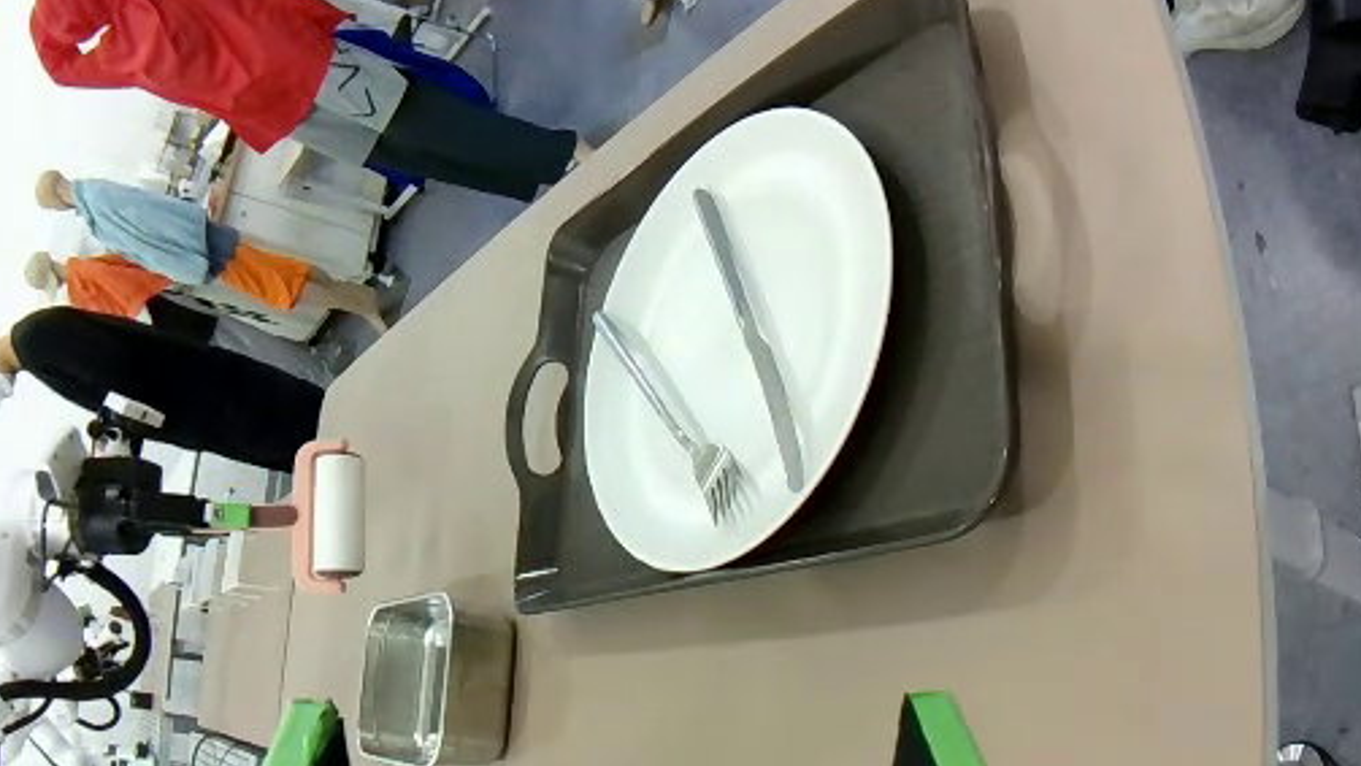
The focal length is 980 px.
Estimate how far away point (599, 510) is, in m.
0.576
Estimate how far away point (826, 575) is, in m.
0.448
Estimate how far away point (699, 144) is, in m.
0.584
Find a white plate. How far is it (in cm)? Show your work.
Location: (794, 185)
Endpoints: (663, 566), (814, 112)
Size in the image = √((814 - 663)² + (566 - 112)²) = 478 px
Actual size ≈ 25.3 cm
Distance from the camera = focal length · actual size / size in the image = 980 · 25.3 / 478 = 51.9 cm
